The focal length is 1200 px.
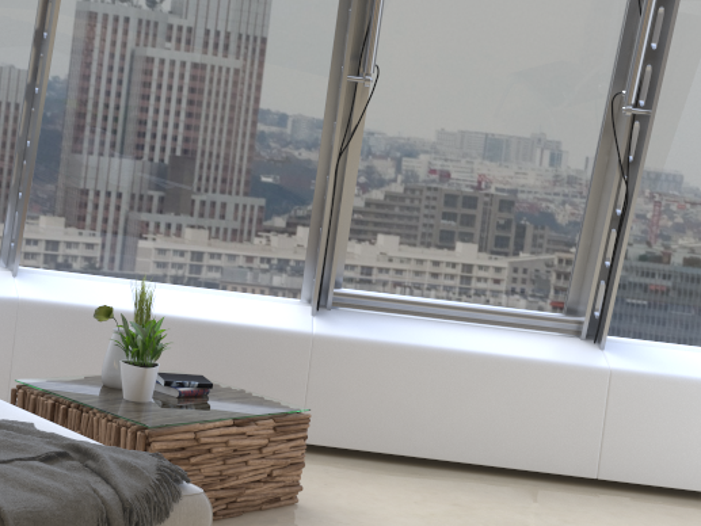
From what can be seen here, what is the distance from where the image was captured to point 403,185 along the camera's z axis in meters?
6.54

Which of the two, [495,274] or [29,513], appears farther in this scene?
[495,274]

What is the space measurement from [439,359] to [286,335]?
800 mm

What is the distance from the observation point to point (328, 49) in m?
6.26

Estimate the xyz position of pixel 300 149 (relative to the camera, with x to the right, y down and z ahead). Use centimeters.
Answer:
(-27, -61, 645)

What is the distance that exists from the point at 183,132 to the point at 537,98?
1.88 metres

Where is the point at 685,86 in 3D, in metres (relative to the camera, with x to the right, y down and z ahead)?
(1.73, -0.92, 6.39)

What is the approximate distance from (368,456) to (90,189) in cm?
208

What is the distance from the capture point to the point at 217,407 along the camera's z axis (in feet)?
16.7

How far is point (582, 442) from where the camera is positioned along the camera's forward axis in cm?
638

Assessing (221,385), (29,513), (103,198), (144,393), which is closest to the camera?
(29,513)

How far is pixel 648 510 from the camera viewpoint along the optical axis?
20.1 ft

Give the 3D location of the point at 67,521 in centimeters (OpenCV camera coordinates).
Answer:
(-79, 72, 334)

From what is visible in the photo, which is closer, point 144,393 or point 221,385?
point 144,393

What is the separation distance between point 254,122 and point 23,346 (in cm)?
169

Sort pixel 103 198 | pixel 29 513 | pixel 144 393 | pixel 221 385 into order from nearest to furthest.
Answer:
1. pixel 29 513
2. pixel 144 393
3. pixel 221 385
4. pixel 103 198

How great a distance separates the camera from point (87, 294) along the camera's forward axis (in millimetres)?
6287

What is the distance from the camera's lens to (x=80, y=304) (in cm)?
618

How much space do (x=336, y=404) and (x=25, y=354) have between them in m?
1.64

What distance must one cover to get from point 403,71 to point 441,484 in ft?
6.95

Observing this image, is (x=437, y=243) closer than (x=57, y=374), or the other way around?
(x=57, y=374)

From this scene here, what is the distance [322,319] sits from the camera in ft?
21.1

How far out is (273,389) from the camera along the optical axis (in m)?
6.26
